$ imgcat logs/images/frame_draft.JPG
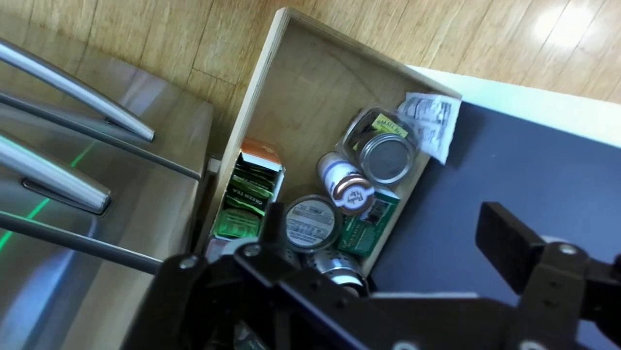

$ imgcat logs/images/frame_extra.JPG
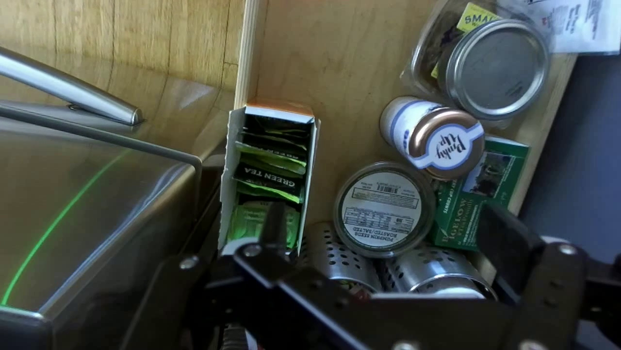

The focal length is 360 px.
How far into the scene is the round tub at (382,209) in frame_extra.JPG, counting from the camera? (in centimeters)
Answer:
The camera is 41.9 cm from the round tub at (382,209) in frame_extra.JPG.
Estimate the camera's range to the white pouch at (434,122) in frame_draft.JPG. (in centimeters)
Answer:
Somewhere near 61.1 cm.
